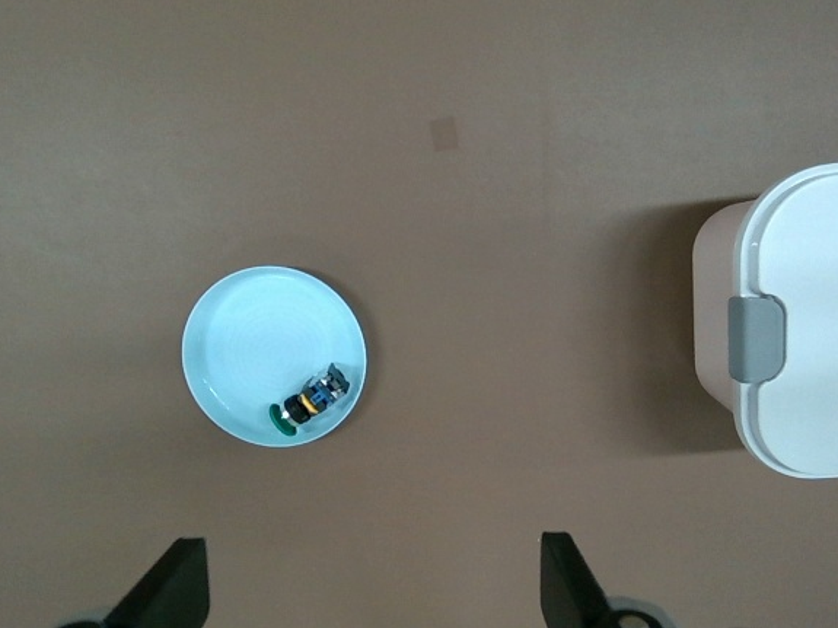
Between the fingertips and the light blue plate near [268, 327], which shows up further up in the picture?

the light blue plate near [268, 327]

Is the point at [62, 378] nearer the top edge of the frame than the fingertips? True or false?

true

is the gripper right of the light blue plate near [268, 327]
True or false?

true

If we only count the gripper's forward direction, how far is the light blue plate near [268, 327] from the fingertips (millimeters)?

412

